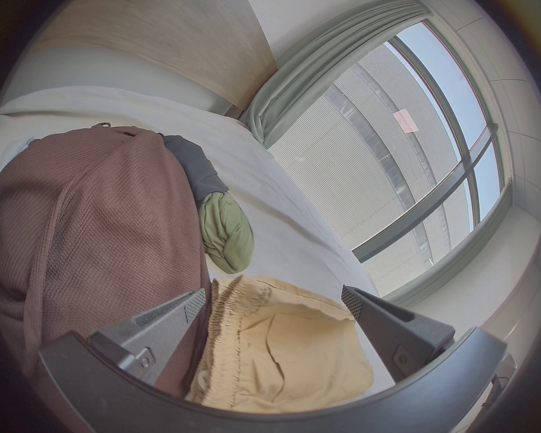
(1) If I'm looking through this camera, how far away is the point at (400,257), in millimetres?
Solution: 1143
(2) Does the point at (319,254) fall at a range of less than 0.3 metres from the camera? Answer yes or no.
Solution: no
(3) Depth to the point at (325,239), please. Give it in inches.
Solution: 27.5
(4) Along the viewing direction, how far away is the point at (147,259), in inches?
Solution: 3.9
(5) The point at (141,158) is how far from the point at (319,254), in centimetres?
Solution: 53.8
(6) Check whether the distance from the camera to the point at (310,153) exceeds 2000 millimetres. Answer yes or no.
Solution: no
